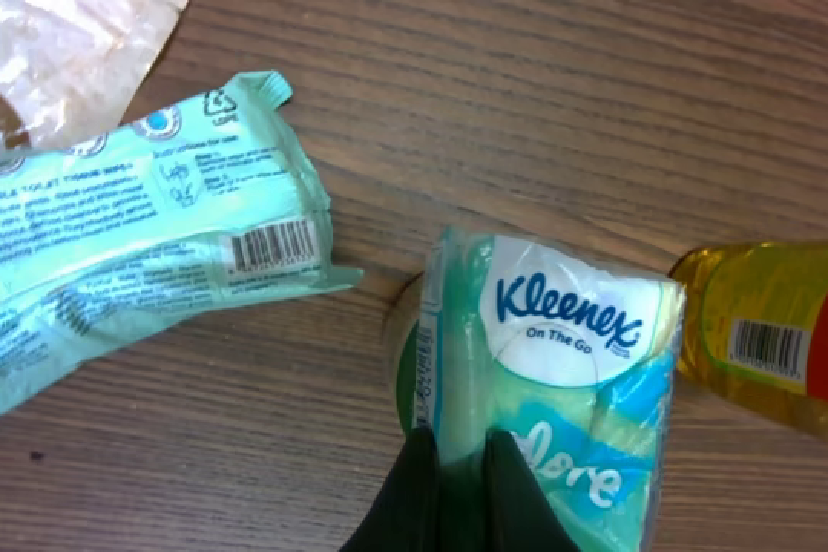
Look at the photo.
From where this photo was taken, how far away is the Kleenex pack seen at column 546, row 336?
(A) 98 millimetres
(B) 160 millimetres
A
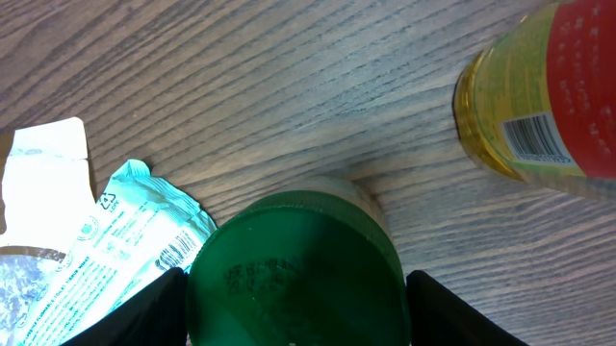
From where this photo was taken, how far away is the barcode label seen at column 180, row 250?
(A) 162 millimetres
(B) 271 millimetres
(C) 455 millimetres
A
